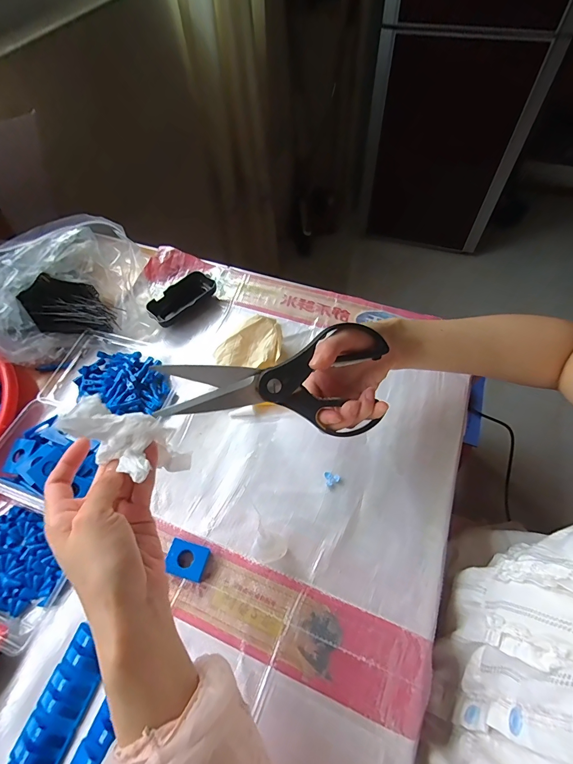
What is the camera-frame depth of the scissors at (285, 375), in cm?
33.5
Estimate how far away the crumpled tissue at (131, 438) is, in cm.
30.0
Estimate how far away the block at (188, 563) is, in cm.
37.5
